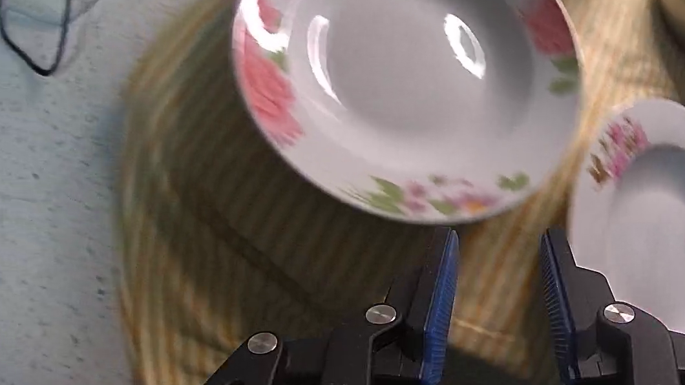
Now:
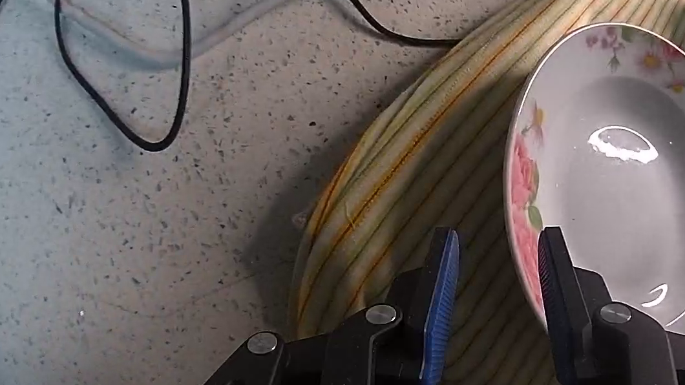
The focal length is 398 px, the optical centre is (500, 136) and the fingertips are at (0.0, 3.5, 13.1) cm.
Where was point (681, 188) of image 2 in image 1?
[487, 46]
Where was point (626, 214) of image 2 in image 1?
[412, 71]
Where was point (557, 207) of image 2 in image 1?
[320, 63]
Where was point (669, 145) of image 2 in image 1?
[465, 6]
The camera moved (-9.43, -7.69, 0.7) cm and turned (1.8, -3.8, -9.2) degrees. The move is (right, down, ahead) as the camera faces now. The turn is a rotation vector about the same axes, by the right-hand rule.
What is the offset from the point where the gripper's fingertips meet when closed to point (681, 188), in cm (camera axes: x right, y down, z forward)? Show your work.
Same point in image 1: (487, 46)
Lens distortion: too large to triangulate
Estimated depth ≈ 21.8 cm
Right of the camera ≈ 10.8 cm
Down from the camera ≈ 3.1 cm
Offset = (right, down, depth) − fingertips = (10.8, 3.1, 21.8) − (0.0, 3.5, 13.1) = (10.8, -0.4, 8.7) cm
Between the fingers? no
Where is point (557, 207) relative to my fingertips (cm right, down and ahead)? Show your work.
Same point in image 1: (320, 63)
Lens distortion: too large to triangulate
Estimated depth ≈ 17.4 cm
Right of the camera = (x − centre x) × depth / focal length = (557 − 500) × 17.4 / 398 = 2.5 cm
Down from the camera = (y − centre y) × depth / focal length = (207 − 136) × 17.4 / 398 = 3.1 cm
Offset = (right, down, depth) − fingertips = (2.5, 3.1, 17.4) − (0.0, 3.5, 13.1) = (2.5, -0.4, 4.3) cm
Between the fingers? no
